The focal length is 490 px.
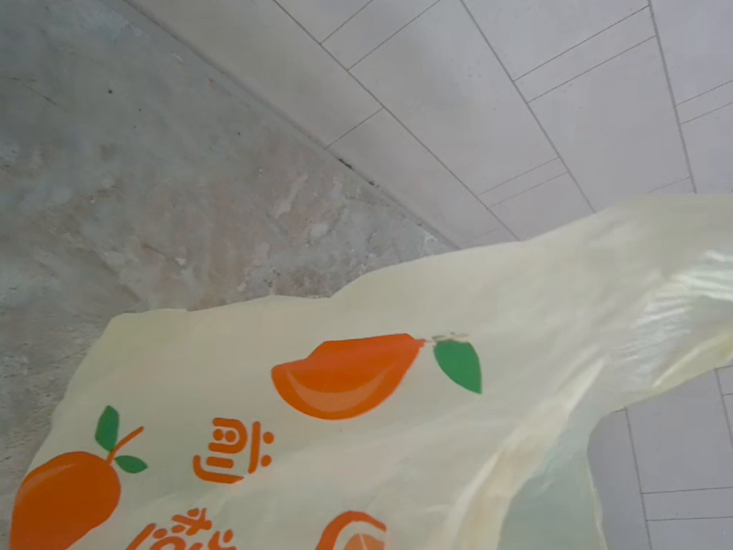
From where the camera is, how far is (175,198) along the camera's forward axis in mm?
399

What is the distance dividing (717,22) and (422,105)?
0.291 metres

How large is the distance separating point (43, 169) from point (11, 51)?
71 mm

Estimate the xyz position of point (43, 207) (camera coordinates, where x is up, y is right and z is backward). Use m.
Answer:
(0.035, -0.194, -0.323)

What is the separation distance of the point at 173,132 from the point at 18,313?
18.1 cm

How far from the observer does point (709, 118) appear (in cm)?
59.0

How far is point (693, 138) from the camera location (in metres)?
0.618

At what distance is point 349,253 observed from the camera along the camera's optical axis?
0.551m

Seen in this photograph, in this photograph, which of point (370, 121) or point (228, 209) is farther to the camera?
point (370, 121)

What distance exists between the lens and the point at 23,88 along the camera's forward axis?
340mm

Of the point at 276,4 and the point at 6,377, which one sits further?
the point at 276,4

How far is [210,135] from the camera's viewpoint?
0.446 m

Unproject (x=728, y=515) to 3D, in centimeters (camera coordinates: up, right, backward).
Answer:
(-31.7, 51.5, -61.2)

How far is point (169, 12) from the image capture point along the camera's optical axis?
0.457 metres

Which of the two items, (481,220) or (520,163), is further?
(481,220)

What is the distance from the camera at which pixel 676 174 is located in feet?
2.236

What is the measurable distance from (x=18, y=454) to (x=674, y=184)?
79.4 centimetres
